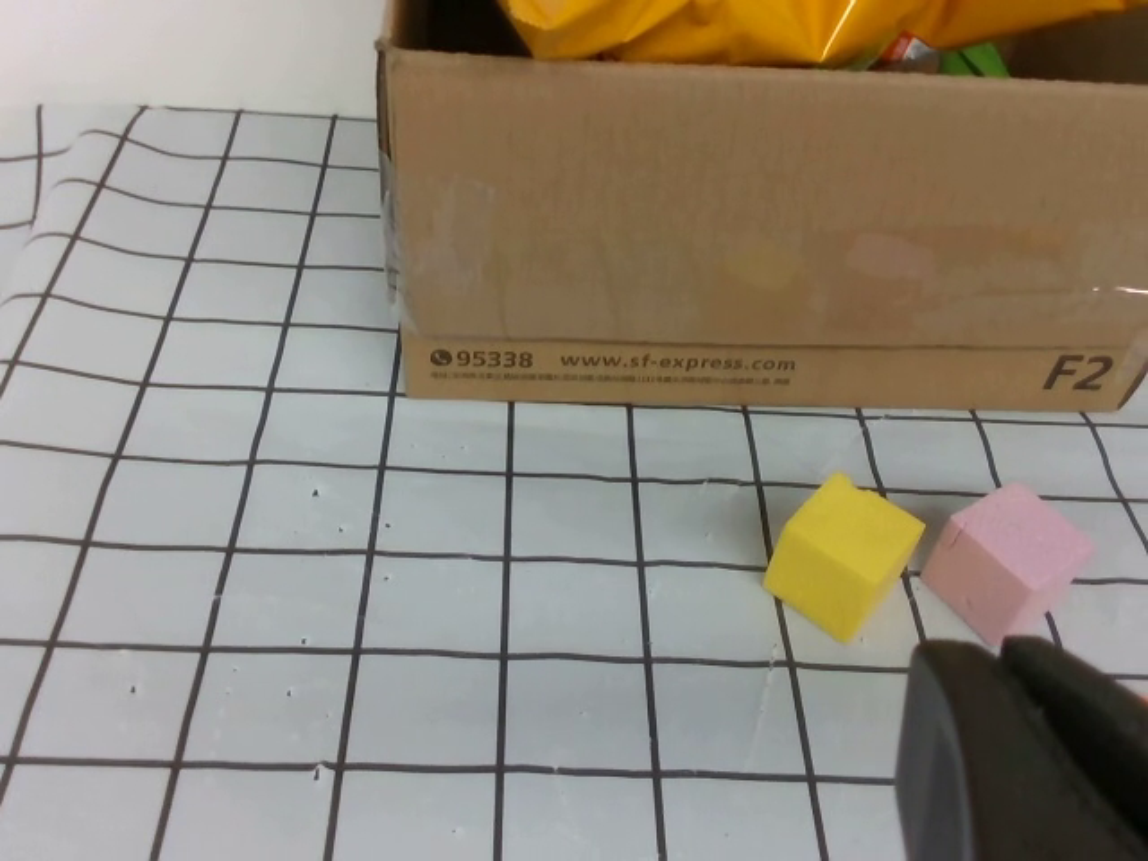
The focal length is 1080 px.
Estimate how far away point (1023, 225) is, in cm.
39.0
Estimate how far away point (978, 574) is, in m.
0.384
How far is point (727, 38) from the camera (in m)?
0.350
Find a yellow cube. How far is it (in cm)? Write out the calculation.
Location: (843, 551)
Opposite edges: (800, 611), (880, 498)
Size in pixels = sqrt((880 - 800)**2 + (611 - 498)**2) = 138 px
Real size ~ 4.9 cm
Distance from the camera = focal length * real size / size in pixels = 1080 * 4.9 / 138 = 38.3 cm
